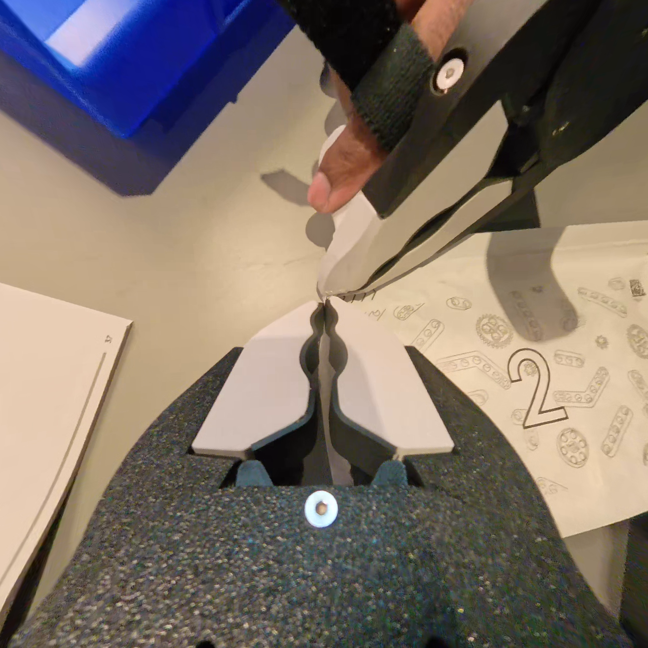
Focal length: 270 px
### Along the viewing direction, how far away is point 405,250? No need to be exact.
5 inches.

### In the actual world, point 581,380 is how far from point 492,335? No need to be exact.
2 inches.

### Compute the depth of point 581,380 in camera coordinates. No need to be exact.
6 inches.

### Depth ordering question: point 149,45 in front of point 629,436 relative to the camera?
Yes.

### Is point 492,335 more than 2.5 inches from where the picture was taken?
Yes.

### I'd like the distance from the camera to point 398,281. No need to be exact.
6 inches.

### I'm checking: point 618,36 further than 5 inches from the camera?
No.

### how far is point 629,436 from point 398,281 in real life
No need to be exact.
6 inches.

